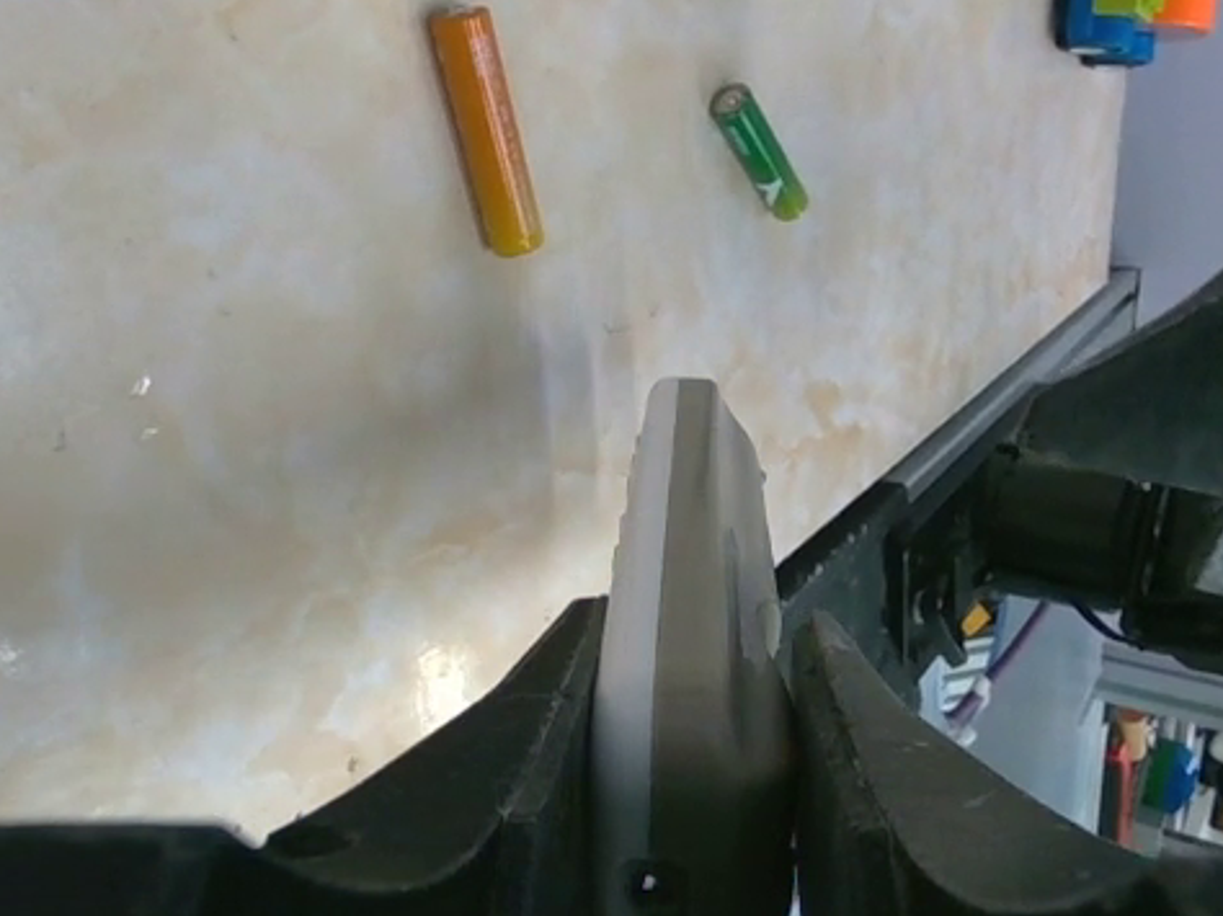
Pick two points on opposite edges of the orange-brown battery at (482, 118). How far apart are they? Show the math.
Actual size ~ 4.3 cm
Edges: (456, 11), (517, 256)
Size in pixels = sqrt((517 - 456)**2 + (256 - 11)**2) = 252 px
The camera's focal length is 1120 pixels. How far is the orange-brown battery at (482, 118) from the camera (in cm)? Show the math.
Depth = focal length * actual size / size in pixels = 1120 * 4.3 / 252 = 19.1 cm
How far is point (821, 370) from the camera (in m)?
0.348
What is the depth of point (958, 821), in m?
0.079
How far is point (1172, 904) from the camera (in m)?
0.034
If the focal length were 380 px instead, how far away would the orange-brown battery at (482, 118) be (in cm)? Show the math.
Depth = focal length * actual size / size in pixels = 380 * 4.3 / 252 = 6.5 cm
